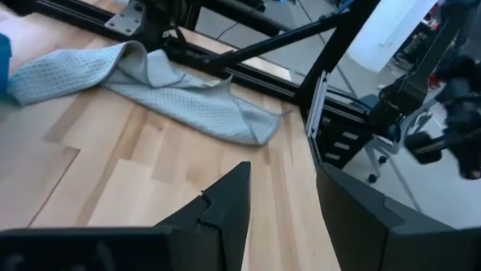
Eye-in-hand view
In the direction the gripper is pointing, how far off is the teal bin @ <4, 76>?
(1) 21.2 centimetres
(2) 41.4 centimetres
1
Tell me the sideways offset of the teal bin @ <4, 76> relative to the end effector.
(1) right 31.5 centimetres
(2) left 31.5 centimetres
2
